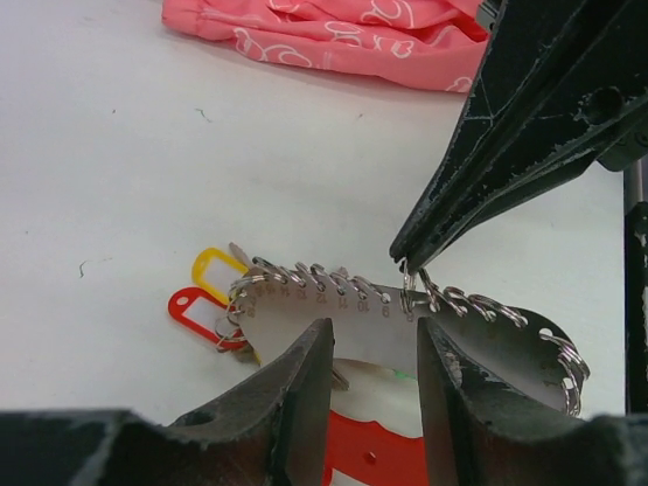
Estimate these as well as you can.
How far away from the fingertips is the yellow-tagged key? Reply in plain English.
My estimate: 14.0 centimetres.

